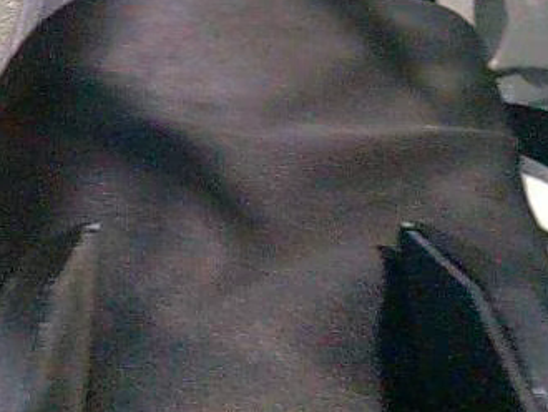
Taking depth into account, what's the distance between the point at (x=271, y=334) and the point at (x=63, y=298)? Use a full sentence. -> The segment joining the point at (x=271, y=334) and the point at (x=63, y=298) has a length of 3.5 cm.
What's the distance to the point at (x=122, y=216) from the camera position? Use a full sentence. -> The camera is separated from the point at (x=122, y=216) by 11.8 cm.
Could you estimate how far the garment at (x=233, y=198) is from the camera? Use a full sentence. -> From the viewpoint of this photo, the garment at (x=233, y=198) is 12.3 cm away.
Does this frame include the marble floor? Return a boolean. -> False
